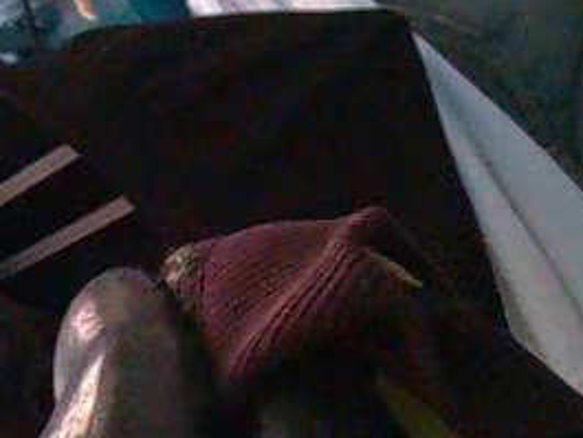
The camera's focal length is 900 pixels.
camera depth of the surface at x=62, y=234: 399 mm
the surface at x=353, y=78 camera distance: 365 mm
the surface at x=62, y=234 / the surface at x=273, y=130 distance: 112 mm
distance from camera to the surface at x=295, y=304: 70 mm
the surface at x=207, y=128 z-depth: 353 mm
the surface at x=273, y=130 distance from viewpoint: 359 mm
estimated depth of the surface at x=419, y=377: 73 mm
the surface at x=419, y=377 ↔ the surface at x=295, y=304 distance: 12 mm
